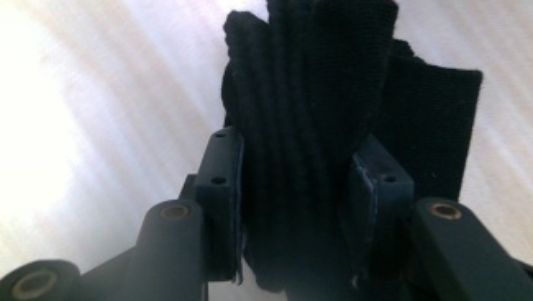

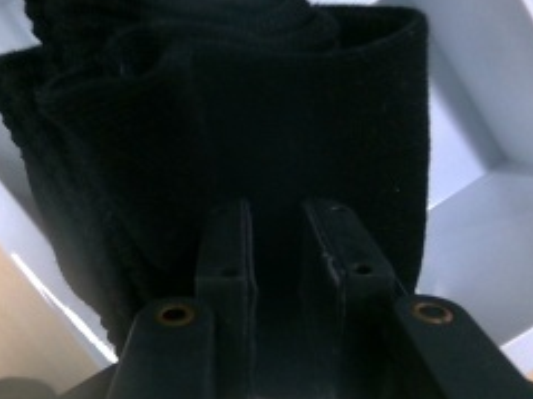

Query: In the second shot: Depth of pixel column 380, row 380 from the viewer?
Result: Around 7.4 centimetres.
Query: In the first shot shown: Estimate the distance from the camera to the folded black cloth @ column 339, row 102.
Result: The folded black cloth @ column 339, row 102 sits about 8.9 centimetres away.
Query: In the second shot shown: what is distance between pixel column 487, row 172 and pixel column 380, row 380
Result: Around 12.7 centimetres.
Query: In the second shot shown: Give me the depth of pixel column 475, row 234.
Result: It's roughly 15.0 centimetres from the lens.
